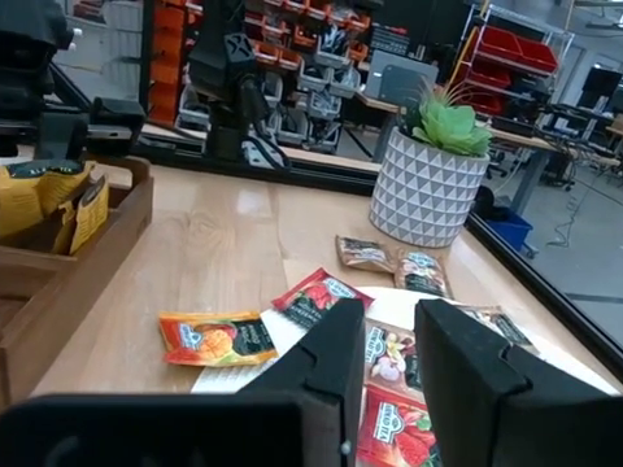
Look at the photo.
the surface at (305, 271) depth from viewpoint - 41.9 cm
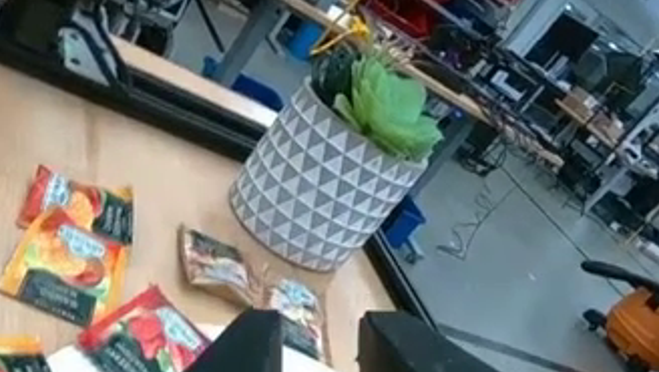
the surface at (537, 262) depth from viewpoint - 428.0 cm
